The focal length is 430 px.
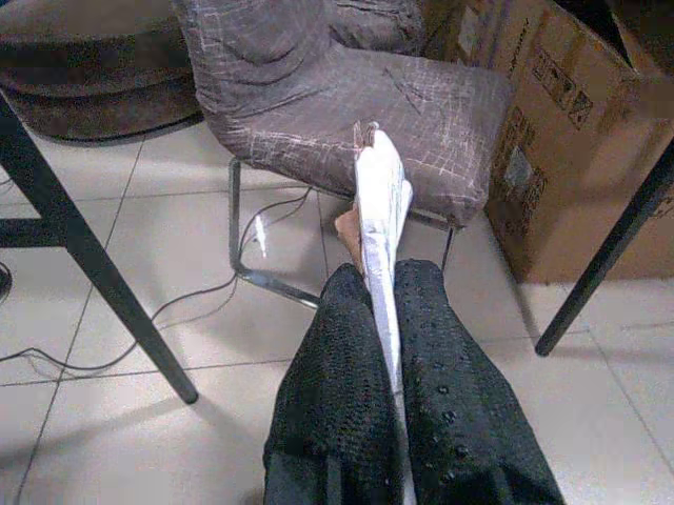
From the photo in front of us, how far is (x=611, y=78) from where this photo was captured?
70.2 cm

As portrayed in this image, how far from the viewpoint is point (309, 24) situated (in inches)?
34.00

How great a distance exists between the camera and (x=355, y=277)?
0.090m

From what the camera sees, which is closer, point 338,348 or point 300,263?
point 338,348

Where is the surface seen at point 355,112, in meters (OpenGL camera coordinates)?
(0.028, 0.249, -0.754)

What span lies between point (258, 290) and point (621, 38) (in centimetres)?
85.0

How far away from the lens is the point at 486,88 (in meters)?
0.808

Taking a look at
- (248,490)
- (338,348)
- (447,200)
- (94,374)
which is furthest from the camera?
(94,374)

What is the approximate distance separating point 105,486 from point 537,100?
1134mm

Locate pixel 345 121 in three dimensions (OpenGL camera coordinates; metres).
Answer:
(0.011, 0.226, -0.734)

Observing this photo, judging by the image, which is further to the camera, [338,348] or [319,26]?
[319,26]

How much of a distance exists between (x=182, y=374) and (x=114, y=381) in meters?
0.203

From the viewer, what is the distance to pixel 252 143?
2.374 ft

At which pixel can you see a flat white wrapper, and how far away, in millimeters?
(383, 210), 79 millimeters

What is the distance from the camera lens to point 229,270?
105.8cm

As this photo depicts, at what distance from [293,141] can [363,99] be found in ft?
0.584

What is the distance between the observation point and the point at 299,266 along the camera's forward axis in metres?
1.072

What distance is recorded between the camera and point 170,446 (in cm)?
79.0
